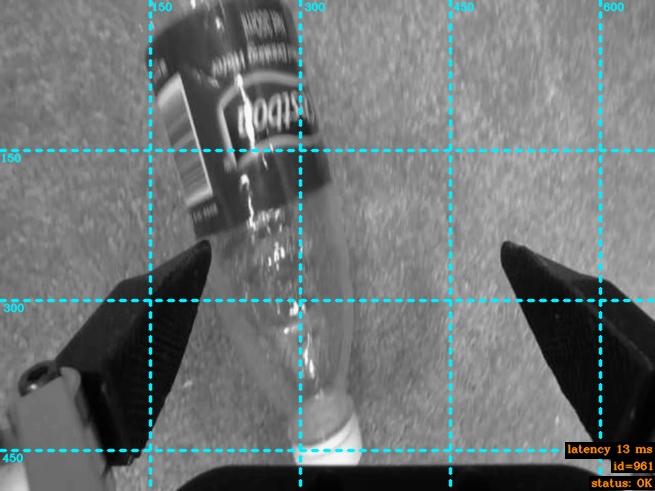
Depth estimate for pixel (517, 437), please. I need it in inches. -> roughly 8.7 inches
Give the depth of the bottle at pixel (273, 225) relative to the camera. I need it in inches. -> roughly 4.9 inches
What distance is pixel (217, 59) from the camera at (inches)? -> roughly 4.6 inches
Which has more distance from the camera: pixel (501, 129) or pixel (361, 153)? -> pixel (501, 129)
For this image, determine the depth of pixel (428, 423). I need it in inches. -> roughly 7.6 inches
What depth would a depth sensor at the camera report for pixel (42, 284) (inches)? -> roughly 5.1 inches
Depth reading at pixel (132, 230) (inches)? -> roughly 5.5 inches
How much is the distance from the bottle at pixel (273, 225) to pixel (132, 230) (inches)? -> roughly 2.5 inches
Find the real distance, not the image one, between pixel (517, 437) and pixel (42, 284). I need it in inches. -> roughly 10.7 inches
